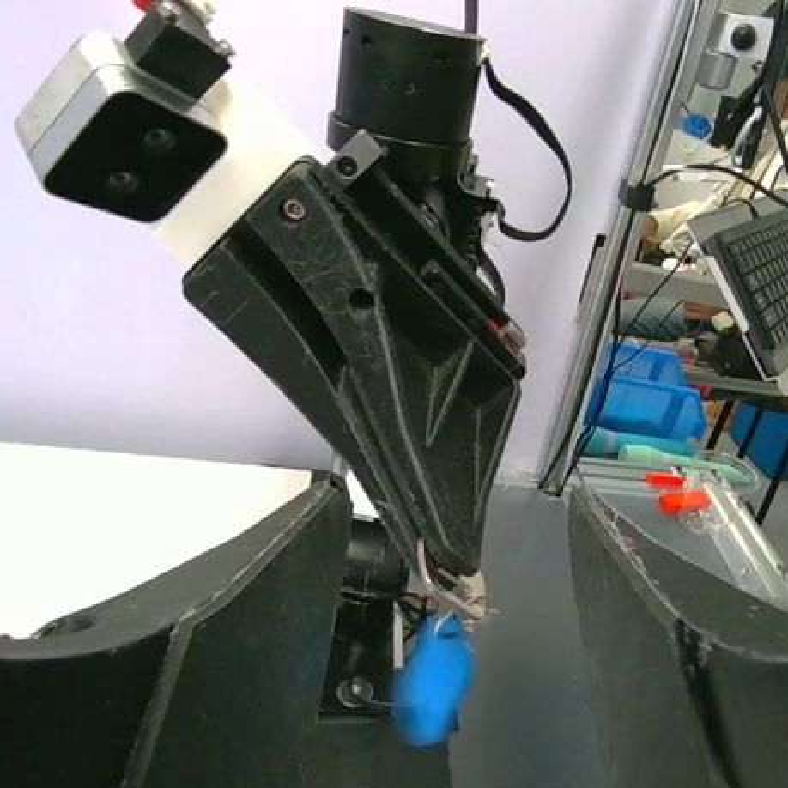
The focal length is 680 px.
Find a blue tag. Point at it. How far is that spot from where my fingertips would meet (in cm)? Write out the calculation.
Where the fingertips would meet: at (454, 497), depth ≈ 14.9 cm
Blue tag: at (433, 682), depth ≈ 18.4 cm
Forward = object depth - fingertip depth = 18.4 - 14.9 = 3.5 cm
Right of the fingertips ≈ -0.7 cm
Down from the fingertips ≈ 5.5 cm
Distance = √(forward² + right² + down²) = √(3.5² + (-0.7)² + 5.5²) = 6.6 cm
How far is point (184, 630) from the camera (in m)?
0.072
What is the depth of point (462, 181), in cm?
31.9
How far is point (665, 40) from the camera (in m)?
0.659
